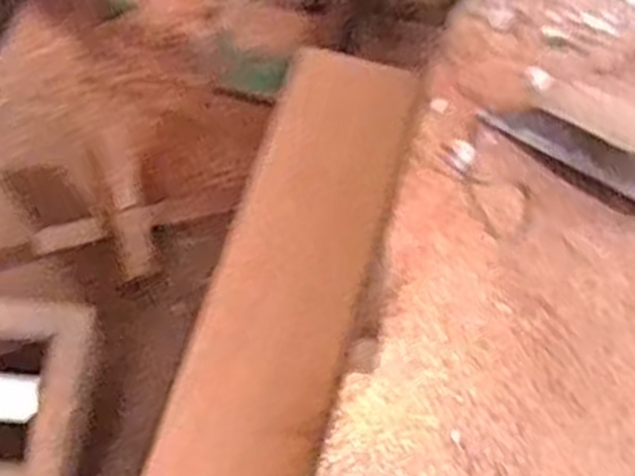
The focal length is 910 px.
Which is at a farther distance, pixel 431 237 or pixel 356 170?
pixel 431 237

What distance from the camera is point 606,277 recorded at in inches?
69.63

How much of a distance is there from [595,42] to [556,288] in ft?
2.115

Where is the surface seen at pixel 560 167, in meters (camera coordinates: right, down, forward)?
(0.455, -0.129, 1.860)

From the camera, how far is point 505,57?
6.660 ft

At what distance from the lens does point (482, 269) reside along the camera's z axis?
1.732 metres

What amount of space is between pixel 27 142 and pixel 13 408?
34.6cm

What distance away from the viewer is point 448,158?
1.826m

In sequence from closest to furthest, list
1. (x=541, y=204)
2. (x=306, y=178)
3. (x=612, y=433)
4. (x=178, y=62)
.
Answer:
(x=306, y=178)
(x=178, y=62)
(x=612, y=433)
(x=541, y=204)

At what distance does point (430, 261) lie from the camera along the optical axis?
1.692m

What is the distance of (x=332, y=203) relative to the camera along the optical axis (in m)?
0.747

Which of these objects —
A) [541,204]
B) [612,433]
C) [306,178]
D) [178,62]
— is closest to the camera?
[306,178]

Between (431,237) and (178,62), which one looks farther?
(431,237)

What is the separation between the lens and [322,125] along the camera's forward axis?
2.477ft

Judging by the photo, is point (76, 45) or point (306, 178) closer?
point (306, 178)

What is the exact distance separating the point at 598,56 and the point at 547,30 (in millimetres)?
122

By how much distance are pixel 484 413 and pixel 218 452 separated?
1.045 metres

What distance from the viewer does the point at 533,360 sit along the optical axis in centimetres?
166.1

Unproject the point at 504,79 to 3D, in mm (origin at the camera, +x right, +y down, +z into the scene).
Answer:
(371, -317, 1982)

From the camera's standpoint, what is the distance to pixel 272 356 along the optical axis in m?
0.664

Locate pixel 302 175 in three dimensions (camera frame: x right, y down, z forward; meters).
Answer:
(-0.014, -0.048, 0.728)

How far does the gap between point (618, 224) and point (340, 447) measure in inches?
27.80

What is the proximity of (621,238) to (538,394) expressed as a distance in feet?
1.209
